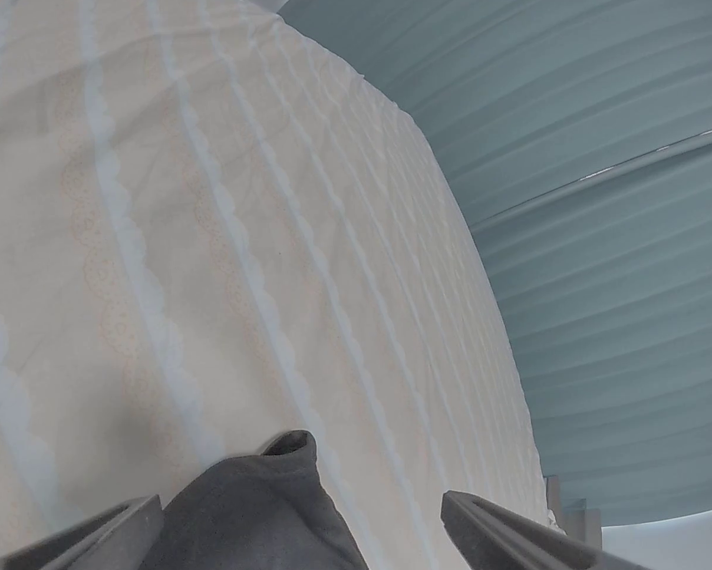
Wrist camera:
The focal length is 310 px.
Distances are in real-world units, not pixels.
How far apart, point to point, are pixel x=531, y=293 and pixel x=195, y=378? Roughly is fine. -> ~138 centimeters.
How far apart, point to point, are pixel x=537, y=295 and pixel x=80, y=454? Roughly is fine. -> ~145 centimeters.
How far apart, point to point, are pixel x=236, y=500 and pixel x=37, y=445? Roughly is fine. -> ~9 centimeters.
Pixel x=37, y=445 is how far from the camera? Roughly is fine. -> ~7 centimeters.
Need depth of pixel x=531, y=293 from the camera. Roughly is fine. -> ~124 centimeters.
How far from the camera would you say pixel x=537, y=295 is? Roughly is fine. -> ~123 centimeters.
